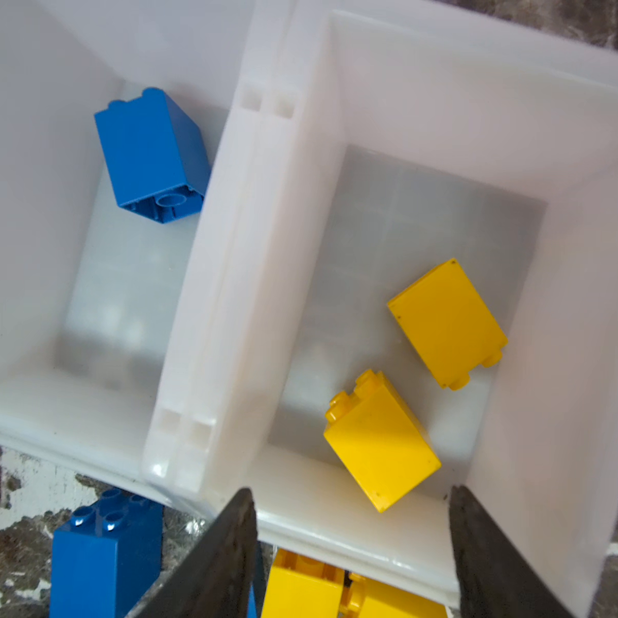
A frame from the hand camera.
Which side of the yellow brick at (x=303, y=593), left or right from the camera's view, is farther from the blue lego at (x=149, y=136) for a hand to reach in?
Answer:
right
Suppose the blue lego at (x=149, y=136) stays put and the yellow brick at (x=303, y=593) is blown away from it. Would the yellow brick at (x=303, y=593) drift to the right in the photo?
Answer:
yes
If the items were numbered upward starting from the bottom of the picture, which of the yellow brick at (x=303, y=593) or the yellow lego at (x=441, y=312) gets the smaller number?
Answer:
the yellow brick
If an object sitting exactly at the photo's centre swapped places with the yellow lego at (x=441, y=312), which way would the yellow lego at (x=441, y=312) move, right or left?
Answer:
left
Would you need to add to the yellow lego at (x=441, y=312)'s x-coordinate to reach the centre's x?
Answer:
no
